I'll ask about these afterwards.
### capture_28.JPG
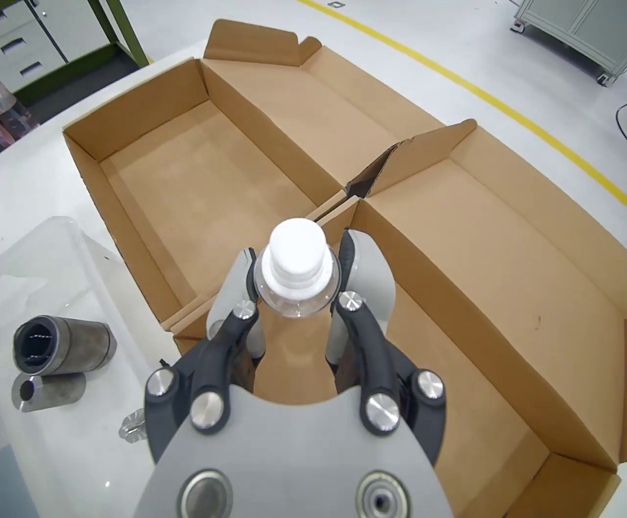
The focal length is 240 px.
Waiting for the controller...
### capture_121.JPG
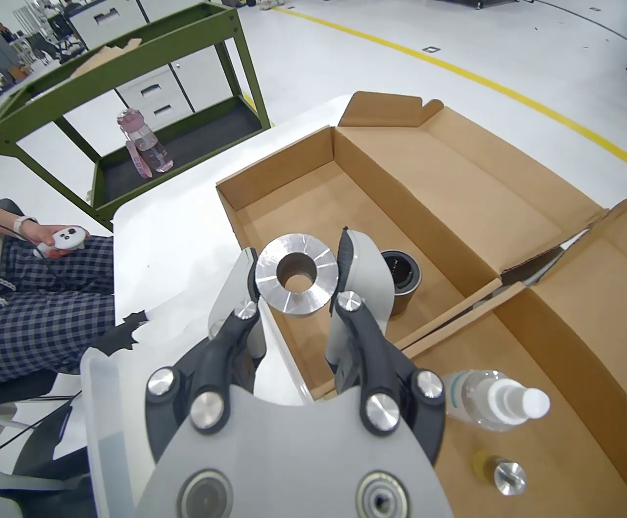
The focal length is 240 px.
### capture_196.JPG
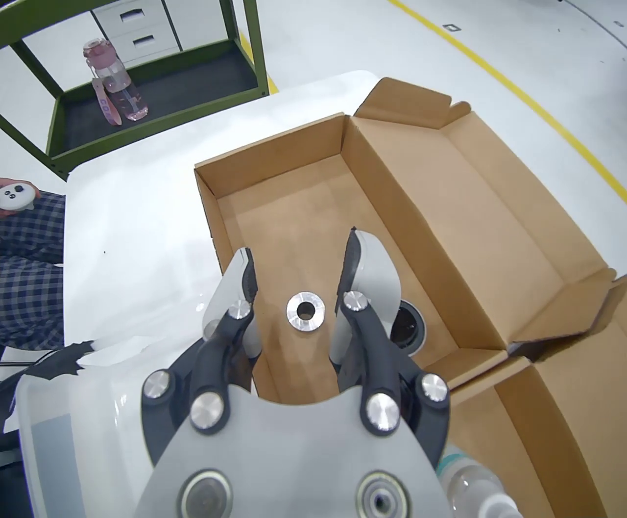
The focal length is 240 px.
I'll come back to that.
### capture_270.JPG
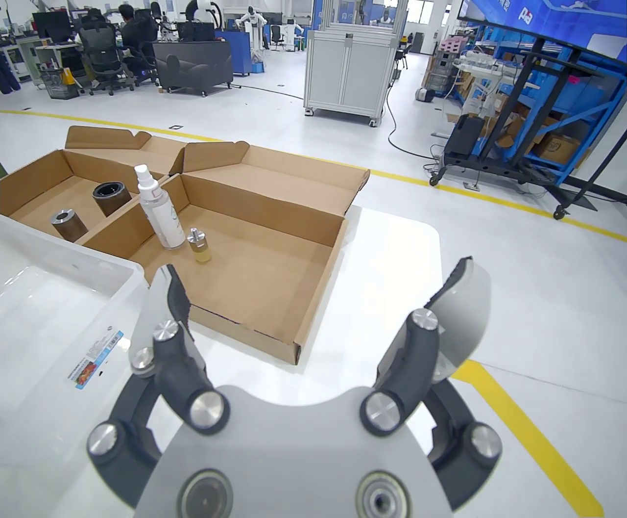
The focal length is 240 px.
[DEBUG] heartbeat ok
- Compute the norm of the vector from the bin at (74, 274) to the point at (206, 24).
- 4470 millimeters.
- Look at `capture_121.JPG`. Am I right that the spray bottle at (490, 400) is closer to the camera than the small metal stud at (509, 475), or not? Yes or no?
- Yes.
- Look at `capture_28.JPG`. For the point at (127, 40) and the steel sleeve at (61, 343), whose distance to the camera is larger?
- The point at (127, 40).
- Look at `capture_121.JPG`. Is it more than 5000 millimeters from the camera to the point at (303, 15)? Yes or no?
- No.
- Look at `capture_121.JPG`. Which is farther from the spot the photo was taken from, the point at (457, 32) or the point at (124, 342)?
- The point at (457, 32).
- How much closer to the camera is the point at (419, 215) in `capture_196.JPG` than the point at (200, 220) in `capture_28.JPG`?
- 56 millimeters.
